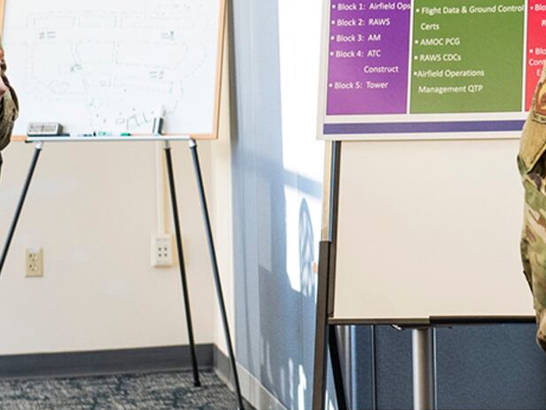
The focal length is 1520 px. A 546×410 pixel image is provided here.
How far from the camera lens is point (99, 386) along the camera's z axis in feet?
19.4

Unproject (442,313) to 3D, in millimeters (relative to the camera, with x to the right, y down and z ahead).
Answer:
(318, 203, 2844)

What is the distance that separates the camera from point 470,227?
2.91 meters

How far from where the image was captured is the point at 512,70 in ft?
9.64

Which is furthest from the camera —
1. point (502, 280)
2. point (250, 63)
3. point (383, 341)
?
point (250, 63)

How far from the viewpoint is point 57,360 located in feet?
20.2

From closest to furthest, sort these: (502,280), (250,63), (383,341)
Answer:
(502,280), (383,341), (250,63)

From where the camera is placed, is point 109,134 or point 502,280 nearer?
point 502,280

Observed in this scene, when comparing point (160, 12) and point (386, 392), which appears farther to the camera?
point (160, 12)

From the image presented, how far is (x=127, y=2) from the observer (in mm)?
5406

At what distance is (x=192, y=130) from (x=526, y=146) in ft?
11.6

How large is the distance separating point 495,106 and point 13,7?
2.92m

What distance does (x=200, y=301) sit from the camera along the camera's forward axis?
20.3 feet

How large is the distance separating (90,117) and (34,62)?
28 cm

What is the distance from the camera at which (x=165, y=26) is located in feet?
17.6

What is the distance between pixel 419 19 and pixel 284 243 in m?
1.95

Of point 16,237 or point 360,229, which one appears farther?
point 16,237

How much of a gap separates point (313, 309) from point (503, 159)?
162 cm

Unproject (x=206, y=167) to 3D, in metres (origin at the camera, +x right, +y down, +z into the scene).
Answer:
(-0.27, -0.15, 6.16)

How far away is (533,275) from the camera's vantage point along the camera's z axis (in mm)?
1891

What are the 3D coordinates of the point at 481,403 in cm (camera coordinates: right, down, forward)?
(56, 53, 404)

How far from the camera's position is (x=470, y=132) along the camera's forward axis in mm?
2943

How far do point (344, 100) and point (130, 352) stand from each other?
11.1 ft
